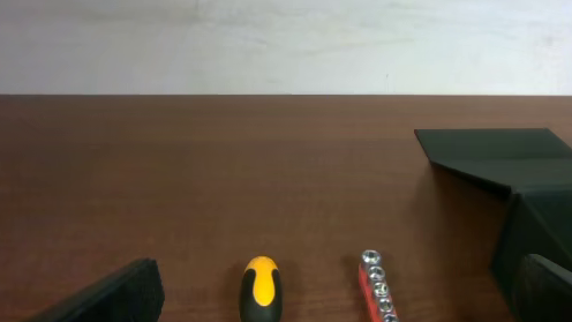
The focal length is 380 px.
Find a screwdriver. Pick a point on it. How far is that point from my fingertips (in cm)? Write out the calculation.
Where the fingertips would meet: at (337, 276), depth ≈ 9.5 cm
Screwdriver: at (262, 283), depth ≈ 25.9 cm
Forward = object depth − fingertip depth = 25.9 − 9.5 = 16.4 cm
Right of the fingertips ≈ -5.4 cm
Down from the fingertips ≈ 6.3 cm
Straight-line distance = √(forward² + right² + down²) = √(16.4² + (-5.4)² + 6.3²) = 18.4 cm
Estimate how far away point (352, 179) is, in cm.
42.2
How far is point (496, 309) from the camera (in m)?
0.28
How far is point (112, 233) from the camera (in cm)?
33.3
